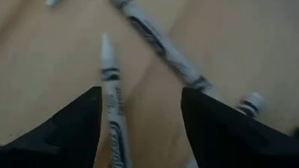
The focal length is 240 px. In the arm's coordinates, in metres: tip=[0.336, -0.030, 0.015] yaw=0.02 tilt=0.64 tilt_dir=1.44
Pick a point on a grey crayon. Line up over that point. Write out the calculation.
Grey crayon: at (114, 122)
Where the gripper would land: (137, 103)
Offset right in the image ~ -0.011 m
Offset up in the image ~ -0.010 m
Image right, in the arm's axes = (cos(yaw), sin(yaw)) = (cos(0.02), sin(0.02)) = (1.000, 0.020)
Image up, in the arm's axes = (-sin(yaw), cos(yaw)) = (-0.020, 1.000)
Move = offset right * image right + offset up * image up = -0.011 * (1.000, 0.020) + (-0.010) * (-0.020, 1.000) = (-0.011, -0.010) m
Goal = tip + move = (0.336, -0.030) + (-0.011, -0.010) = (0.325, -0.040) m
Distance to move = sqrt((-0.011)**2 + (-0.010)**2) = 0.015 m
Already lined up (within 0.02 m)? 0.015 < 0.02, so yes
